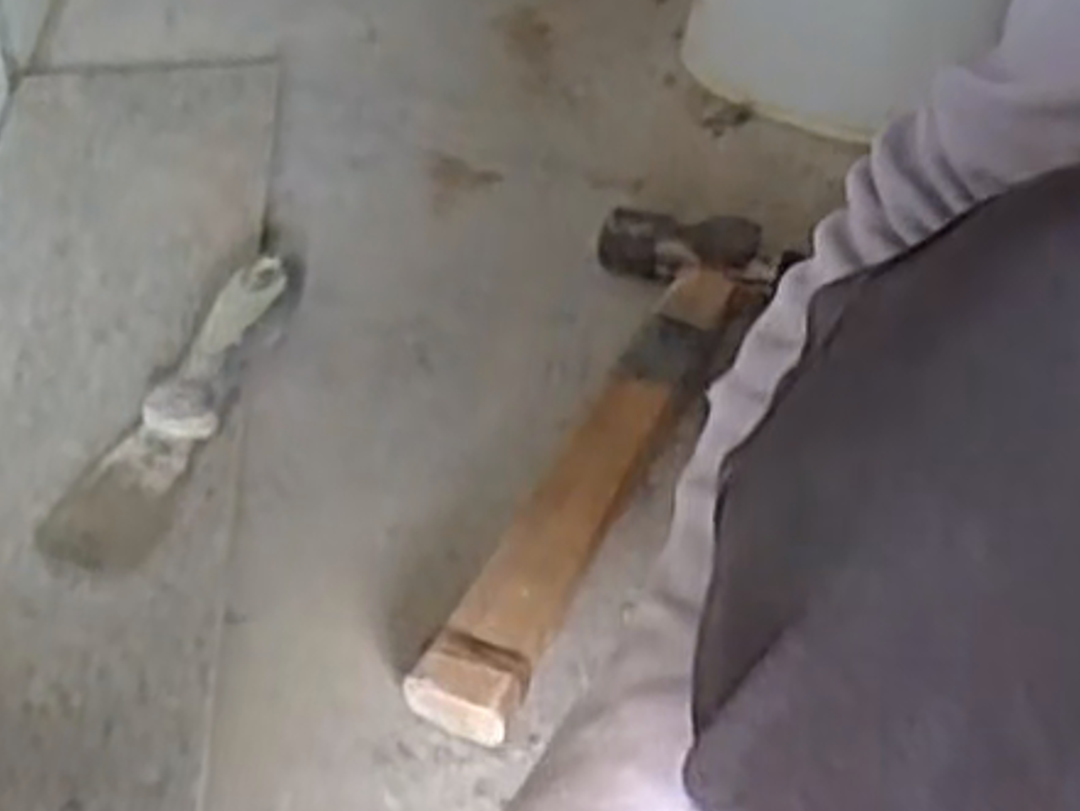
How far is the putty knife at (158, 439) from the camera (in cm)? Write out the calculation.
Edge pixels: (296, 264), (63, 567)
Actual size parallel to the image plane ≈ 16.8 cm
Size in pixels = √((296 − 63)² + (567 − 264)²) = 382 px
Focal length ≈ 1620 px
Distance from the camera = focal length × actual size ÷ size in pixels = 1620 × 16.8 ÷ 382 = 71.2 cm
